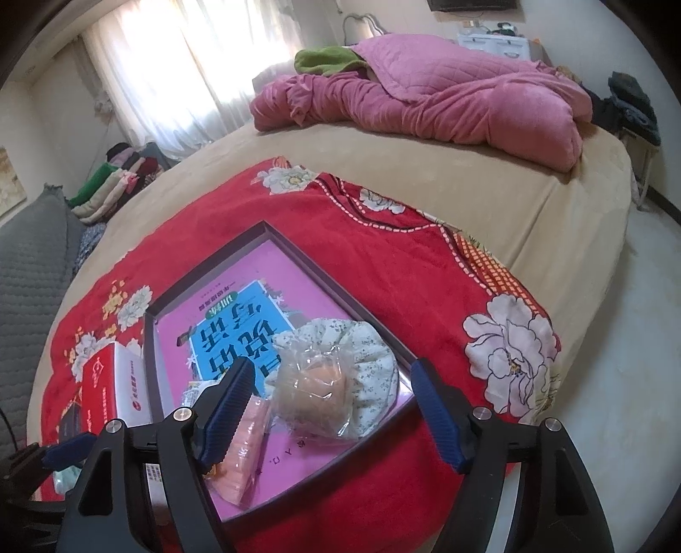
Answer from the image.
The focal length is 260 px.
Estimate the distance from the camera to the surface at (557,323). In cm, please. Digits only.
18
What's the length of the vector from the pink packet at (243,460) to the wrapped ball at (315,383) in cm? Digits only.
9
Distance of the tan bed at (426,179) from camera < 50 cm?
yep
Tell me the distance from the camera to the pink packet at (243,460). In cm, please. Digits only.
16
